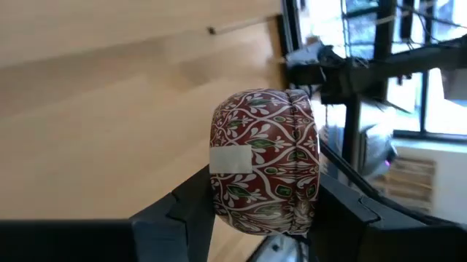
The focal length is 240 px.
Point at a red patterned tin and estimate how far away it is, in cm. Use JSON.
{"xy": [263, 160], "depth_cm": 8.0}
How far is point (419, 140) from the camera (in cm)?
304.8
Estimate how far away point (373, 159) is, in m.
1.012
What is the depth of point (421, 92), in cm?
292.2
